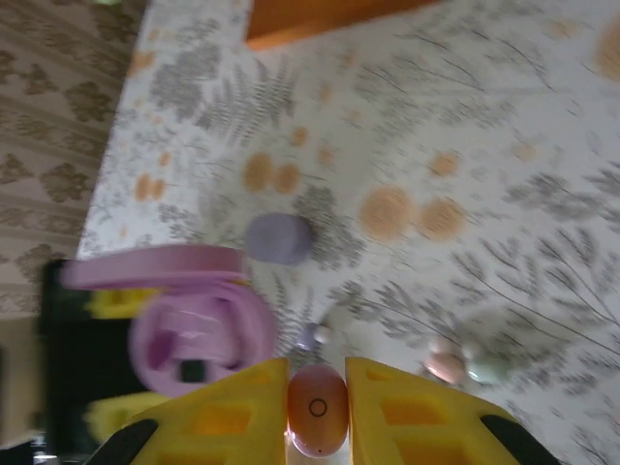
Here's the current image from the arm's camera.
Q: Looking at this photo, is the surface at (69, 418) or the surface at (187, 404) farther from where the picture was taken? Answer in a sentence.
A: Of the surface at (69, 418) and the surface at (187, 404), the camera is farther from the surface at (69, 418).
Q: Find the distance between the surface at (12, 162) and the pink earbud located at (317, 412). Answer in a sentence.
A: The surface at (12, 162) and the pink earbud located at (317, 412) sit about 688mm from each other.
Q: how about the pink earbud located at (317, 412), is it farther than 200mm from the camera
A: Nope.
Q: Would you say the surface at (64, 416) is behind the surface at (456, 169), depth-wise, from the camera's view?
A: Nope.
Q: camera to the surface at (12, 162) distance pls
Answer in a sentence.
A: The distance between the lens and the surface at (12, 162) is 572mm.
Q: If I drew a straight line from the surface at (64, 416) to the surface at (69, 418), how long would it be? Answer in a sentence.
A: The segment joining the surface at (64, 416) and the surface at (69, 418) has a length of 2mm.
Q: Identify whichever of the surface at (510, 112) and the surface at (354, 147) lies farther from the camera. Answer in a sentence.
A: Checking the surface at (510, 112) against the surface at (354, 147), the farther from the camera turns out to be the surface at (354, 147).
